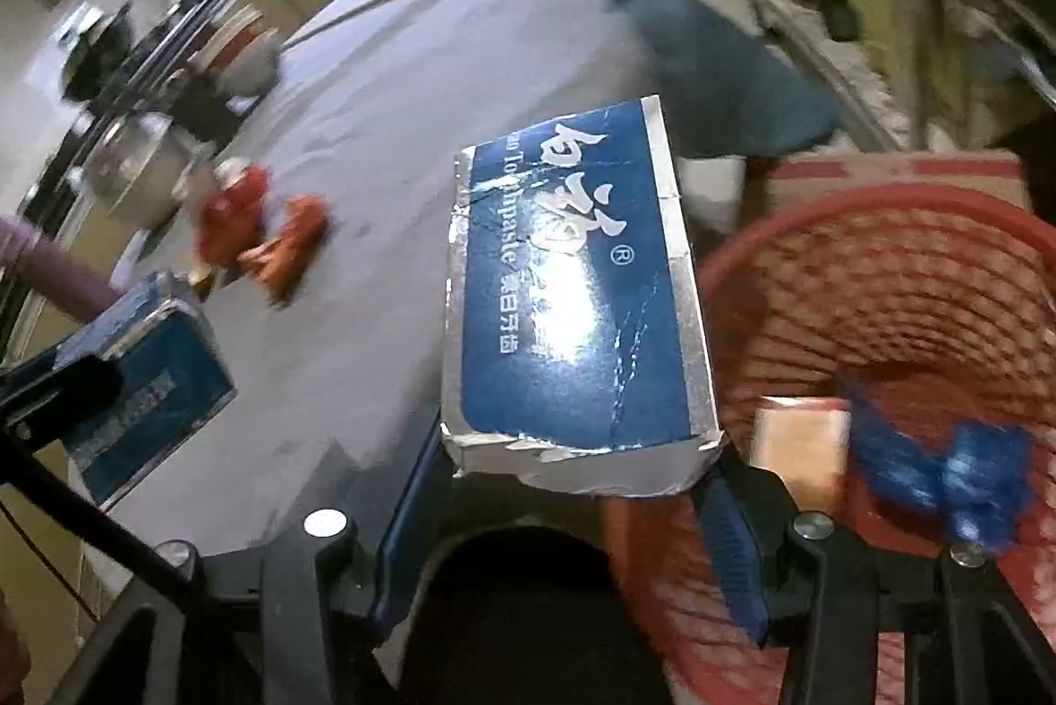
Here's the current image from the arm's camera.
[request] Starting from the middle of the photo, should the arm slide right or left to touch the basket @ x=953, y=302?
[reply] right
[request] To drag the basket @ x=953, y=302 toward the middle of the image, which side of it do you hold, left or right?
[reply] left
